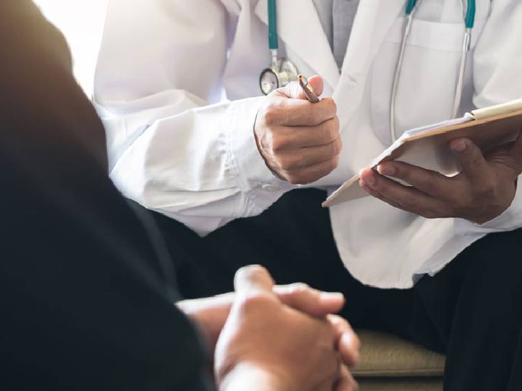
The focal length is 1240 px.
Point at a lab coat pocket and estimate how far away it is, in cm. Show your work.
Pixel: (416, 75)
Opposite edges: (384, 141), (443, 23)
Span in pixels = √((443 − 384)² + (141 − 23)²) = 132 px
True span ≈ 14.5 cm
Depth = focal length × true span / span in pixels = 1240 × 14.5 / 132 = 136.2 cm
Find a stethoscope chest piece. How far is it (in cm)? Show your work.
Pixel: (277, 75)
Opposite edges: (261, 87), (294, 65)
Span in pixels = √((294 − 261)² + (87 − 65)²) = 40 px
True span ≈ 4.4 cm
Depth = focal length × true span / span in pixels = 1240 × 4.4 / 40 = 136.4 cm
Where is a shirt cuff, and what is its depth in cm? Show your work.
Pixel: (250, 154)
Opposite edges: (234, 101), (265, 206)
Span in pixels = √((265 − 234)² + (206 − 101)²) = 109 px
True span ≈ 11.2 cm
Depth = focal length × true span / span in pixels = 1240 × 11.2 / 109 = 127.4 cm
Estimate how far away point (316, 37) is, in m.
1.35
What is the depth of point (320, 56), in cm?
134.8
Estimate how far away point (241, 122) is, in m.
1.26
